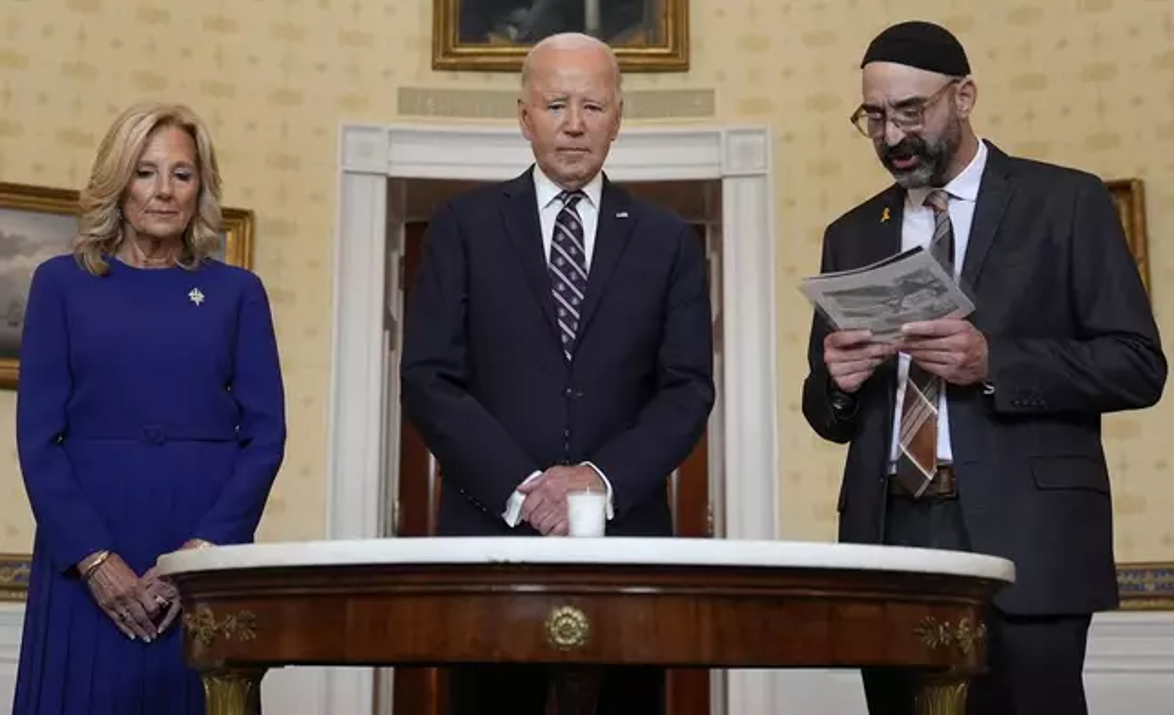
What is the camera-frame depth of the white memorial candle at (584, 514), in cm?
241.6
